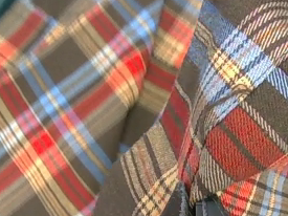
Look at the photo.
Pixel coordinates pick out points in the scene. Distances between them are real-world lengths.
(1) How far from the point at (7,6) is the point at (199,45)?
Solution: 37.6 centimeters.
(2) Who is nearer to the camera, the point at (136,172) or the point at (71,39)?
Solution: The point at (136,172).
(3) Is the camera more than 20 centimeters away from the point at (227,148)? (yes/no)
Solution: No.
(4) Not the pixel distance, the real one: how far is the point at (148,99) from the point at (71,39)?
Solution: 9.9 centimeters.
